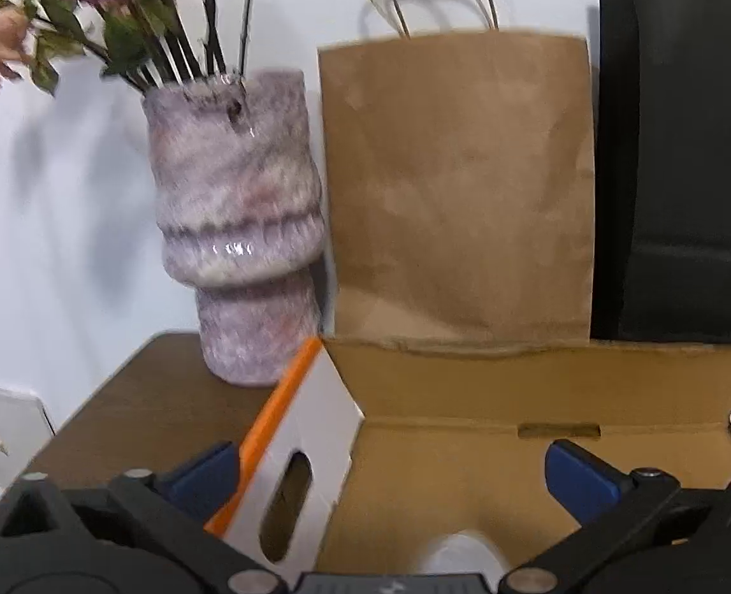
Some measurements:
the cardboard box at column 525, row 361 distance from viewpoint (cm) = 28.2
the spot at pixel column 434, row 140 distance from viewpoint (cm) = 32.5
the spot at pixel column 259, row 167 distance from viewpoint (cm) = 30.7
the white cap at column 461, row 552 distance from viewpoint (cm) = 21.4
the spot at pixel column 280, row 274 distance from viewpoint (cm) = 33.6
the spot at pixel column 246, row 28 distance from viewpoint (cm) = 36.9
